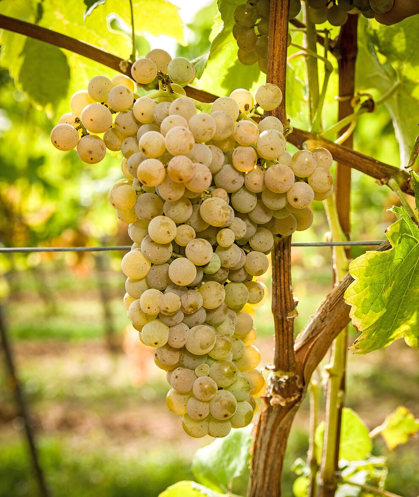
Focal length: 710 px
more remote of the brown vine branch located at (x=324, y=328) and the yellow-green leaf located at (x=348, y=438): the yellow-green leaf
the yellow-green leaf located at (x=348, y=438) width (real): 3.8cm
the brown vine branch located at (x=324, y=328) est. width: 1.6cm
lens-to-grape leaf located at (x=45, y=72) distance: 48.5cm
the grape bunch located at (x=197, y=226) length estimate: 17.5cm
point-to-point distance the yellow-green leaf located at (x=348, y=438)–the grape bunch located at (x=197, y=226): 27.3cm
